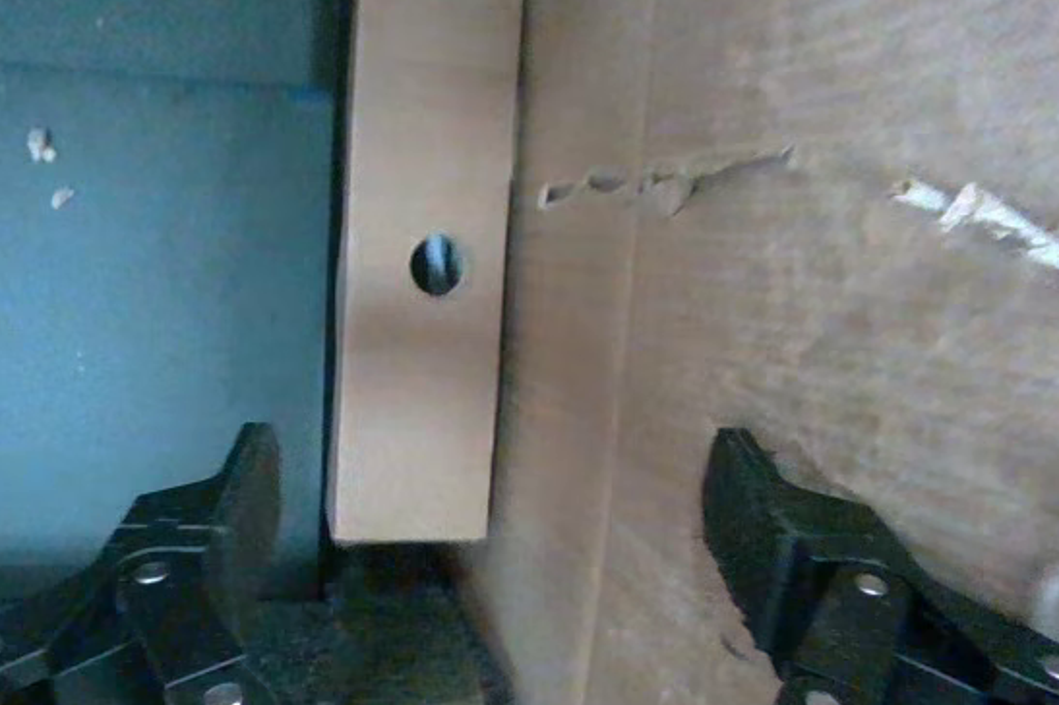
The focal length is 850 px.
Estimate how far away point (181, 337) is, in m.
0.277
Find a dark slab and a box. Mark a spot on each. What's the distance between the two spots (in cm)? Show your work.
Dark slab: pixel (47, 318), depth ≈ 26.8 cm
Box: pixel (424, 277), depth ≈ 24.7 cm
Gap in the image plane ≈ 12.1 cm
Depth gap = 26.8 − 24.7 = 2.1 cm
Total distance = √(gap in the image plane² + depth gap²) = √(12.1² + 2.1²) = 12.3 cm
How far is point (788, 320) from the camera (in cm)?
14.3
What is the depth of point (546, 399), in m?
0.231
